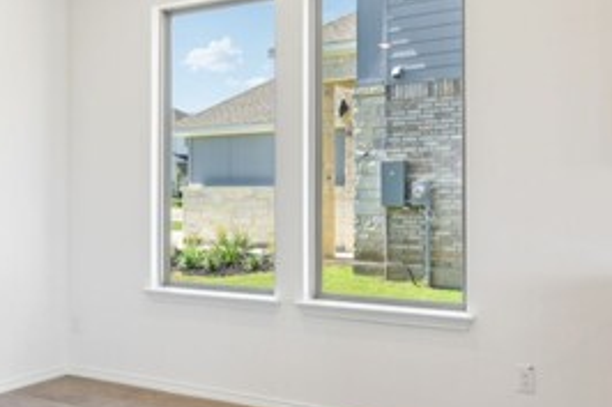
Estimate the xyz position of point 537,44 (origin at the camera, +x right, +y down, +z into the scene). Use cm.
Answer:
(104, -73, 377)

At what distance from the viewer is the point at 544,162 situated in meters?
3.77

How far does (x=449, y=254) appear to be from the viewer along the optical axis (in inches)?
162

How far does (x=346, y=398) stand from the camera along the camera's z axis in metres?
4.23

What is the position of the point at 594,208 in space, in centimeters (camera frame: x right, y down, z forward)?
(125, 2, 366)

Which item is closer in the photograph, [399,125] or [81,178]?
[399,125]

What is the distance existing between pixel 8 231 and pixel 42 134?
68 cm

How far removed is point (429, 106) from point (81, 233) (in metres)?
2.41

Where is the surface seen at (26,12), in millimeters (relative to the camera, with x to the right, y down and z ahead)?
(-1774, -1212, 4822)

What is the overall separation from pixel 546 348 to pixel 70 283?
3.00 m

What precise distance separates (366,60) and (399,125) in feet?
1.32

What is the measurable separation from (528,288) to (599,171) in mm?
614

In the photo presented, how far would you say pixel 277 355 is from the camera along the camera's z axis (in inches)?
175

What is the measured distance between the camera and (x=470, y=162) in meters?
3.94

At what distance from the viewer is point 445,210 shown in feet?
13.5

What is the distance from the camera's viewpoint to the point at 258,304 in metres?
4.48

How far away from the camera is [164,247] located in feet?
16.2

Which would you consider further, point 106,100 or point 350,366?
point 106,100

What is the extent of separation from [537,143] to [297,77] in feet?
4.34

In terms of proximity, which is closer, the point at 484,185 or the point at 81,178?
the point at 484,185

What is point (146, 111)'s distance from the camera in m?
4.85
